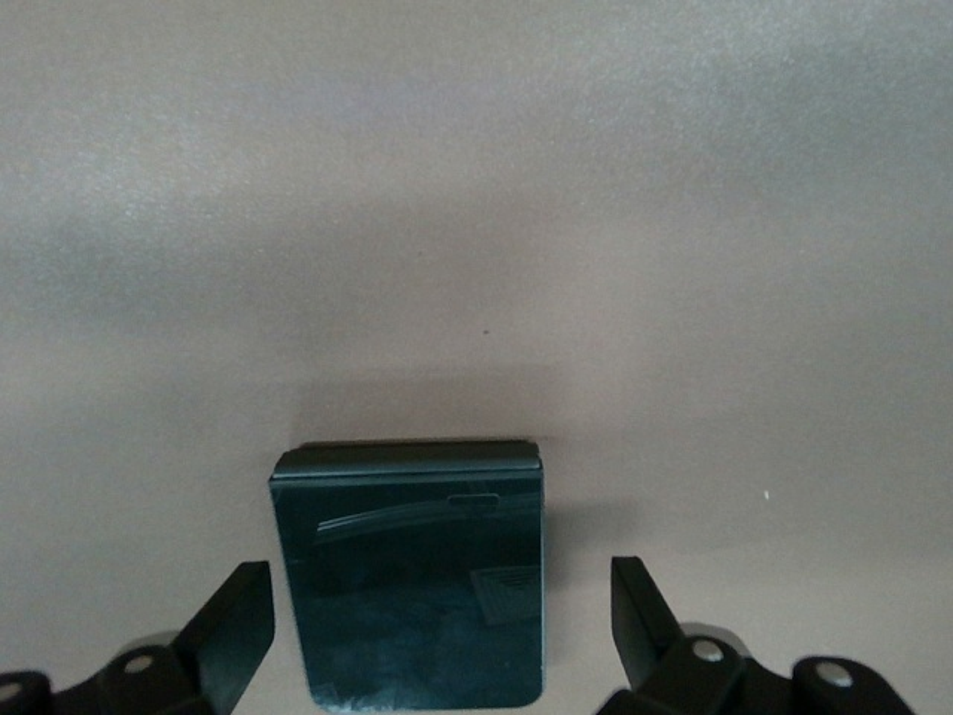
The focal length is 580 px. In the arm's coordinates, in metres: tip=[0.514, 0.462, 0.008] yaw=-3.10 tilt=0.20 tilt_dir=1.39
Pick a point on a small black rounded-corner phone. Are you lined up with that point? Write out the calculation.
Small black rounded-corner phone: at (413, 574)
Where the gripper would land: (442, 569)
Gap right in the image ≈ -0.007 m
Gap up in the image ≈ 0.006 m
Image right, in the arm's axes = (cos(yaw), sin(yaw)) = (cos(-3.10), sin(-3.10)) = (-0.999, -0.042)
Image up, in the arm's axes = (-sin(yaw), cos(yaw)) = (0.042, -0.999)
Move = gap right × image right + gap up × image up = -0.007 × (-0.999, -0.042) + 0.006 × (0.042, -0.999) = (0.007, -0.006) m
New position = tip + move = (0.514, 0.462) + (0.007, -0.006) = (0.521, 0.456) m
Distance to move = √(0.007² + (-0.006)²) = 0.009 m
Lined up (within 0.02 m)? 0.009 < 0.02, so yes
